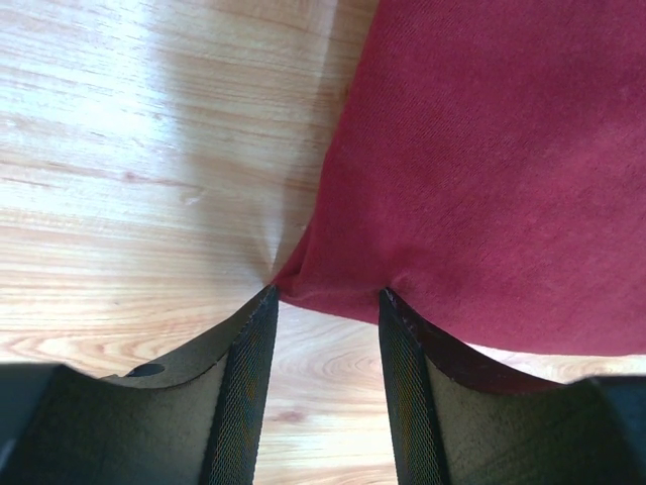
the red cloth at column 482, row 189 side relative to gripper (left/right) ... right
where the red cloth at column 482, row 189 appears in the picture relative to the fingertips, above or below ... above
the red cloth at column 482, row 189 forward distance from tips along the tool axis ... 0.020 meters
